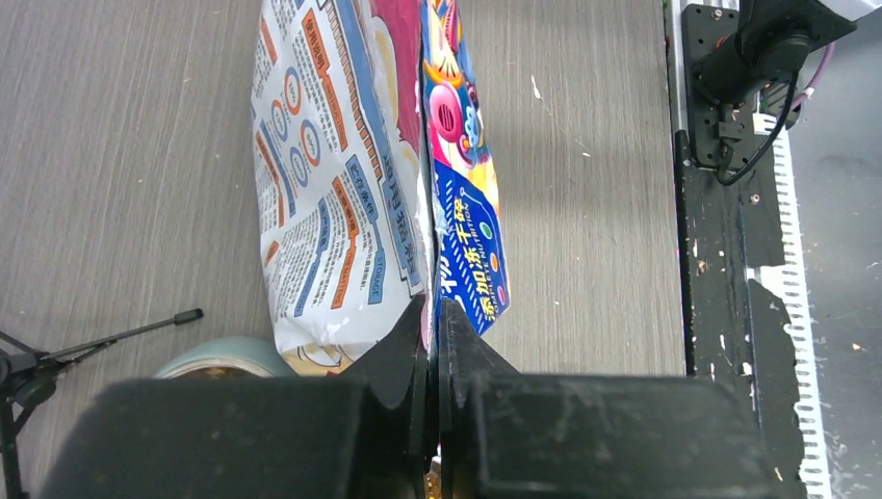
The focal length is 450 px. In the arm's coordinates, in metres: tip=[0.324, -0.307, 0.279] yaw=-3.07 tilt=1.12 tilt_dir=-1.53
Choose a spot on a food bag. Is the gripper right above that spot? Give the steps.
Food bag: at (357, 202)
Where the gripper would land: (413, 343)
Gap right in the picture ≈ -0.032 m
Gap up in the picture ≈ 0.056 m
Picture right, in the arm's axes = (cos(yaw), sin(yaw)) = (cos(-3.07), sin(-3.07)) = (-0.997, -0.072)
Picture up, in the arm's axes = (-sin(yaw), cos(yaw)) = (0.072, -0.997)
Move = gap right × picture right + gap up × picture up = -0.032 × (-0.997, -0.072) + 0.056 × (0.072, -0.997) = (0.036, -0.054) m
Goal = tip + move = (0.324, -0.307) + (0.036, -0.054) = (0.360, -0.361) m
Distance to move = √(0.036² + (-0.054)²) = 0.065 m
Lined up (within 0.02 m)? 0.065 ≥ 0.02, so no
